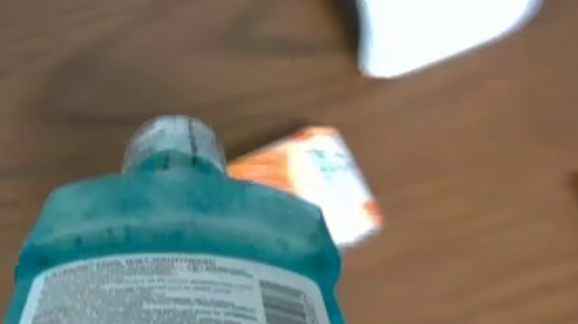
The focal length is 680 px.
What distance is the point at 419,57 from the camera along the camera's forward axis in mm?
380

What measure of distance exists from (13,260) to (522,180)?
26.1 centimetres

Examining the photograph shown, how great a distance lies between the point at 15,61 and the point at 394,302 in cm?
24.6

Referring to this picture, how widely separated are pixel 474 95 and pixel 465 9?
0.049 m

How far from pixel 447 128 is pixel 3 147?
9.32 inches

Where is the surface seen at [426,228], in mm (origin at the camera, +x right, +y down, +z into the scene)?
(66, 34, 354)

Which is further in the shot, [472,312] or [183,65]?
[183,65]

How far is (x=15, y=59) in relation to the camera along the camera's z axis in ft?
1.247

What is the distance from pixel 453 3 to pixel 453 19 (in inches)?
0.57

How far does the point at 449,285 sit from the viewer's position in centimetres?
34.3

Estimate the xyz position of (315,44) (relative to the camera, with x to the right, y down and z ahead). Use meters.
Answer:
(0.012, -0.064, 0.394)

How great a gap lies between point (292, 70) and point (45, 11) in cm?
14.9

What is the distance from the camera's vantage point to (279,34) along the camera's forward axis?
0.395 metres

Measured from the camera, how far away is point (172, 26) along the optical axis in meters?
0.394

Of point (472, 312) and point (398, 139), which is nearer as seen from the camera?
point (472, 312)

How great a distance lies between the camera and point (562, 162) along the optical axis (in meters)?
0.374

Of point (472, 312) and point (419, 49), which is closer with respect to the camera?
point (472, 312)

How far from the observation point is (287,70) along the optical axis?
386 millimetres

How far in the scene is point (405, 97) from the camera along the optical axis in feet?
1.258

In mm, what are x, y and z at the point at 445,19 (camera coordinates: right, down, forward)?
(72, -67, 358)

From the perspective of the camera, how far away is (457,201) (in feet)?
1.184
